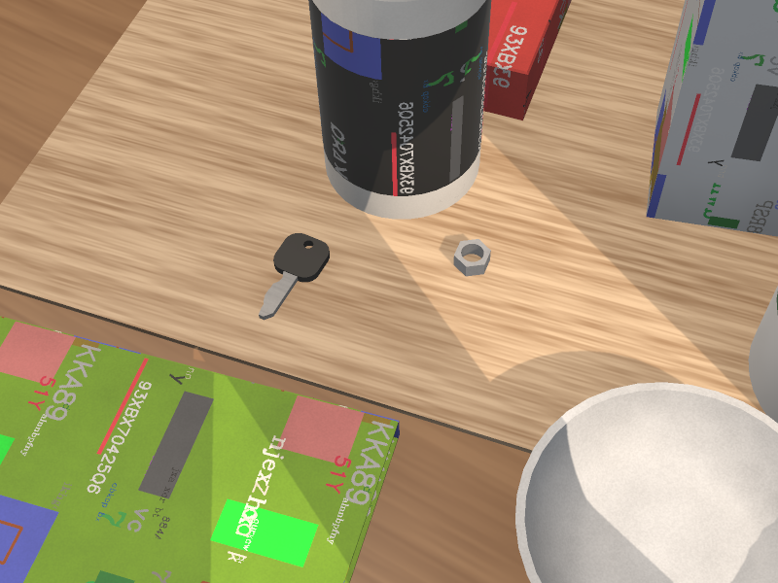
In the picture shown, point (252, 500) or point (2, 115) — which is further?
point (2, 115)

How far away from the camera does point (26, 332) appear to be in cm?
42.0

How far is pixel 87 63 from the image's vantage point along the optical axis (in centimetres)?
51.9

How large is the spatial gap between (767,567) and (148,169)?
0.953ft

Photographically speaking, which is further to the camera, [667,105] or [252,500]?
[667,105]

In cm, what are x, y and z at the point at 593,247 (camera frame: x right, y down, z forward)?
(8.2, -1.8, 44.9)

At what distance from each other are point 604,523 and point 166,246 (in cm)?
20.4

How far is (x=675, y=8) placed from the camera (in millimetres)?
529

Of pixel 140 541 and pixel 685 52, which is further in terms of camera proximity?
pixel 685 52

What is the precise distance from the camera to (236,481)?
0.383 metres

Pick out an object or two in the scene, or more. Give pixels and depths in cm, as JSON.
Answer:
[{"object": "key", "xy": [294, 268], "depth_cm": 44.2}]

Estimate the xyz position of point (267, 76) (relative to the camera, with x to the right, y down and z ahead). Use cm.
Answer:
(-5.5, -9.8, 50.8)

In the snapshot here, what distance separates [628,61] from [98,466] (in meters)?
0.294

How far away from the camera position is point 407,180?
0.439 metres

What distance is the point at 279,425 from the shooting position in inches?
15.57

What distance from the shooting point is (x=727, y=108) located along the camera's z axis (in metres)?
0.399

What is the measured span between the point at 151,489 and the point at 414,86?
0.168 metres

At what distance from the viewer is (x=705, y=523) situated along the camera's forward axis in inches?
14.83
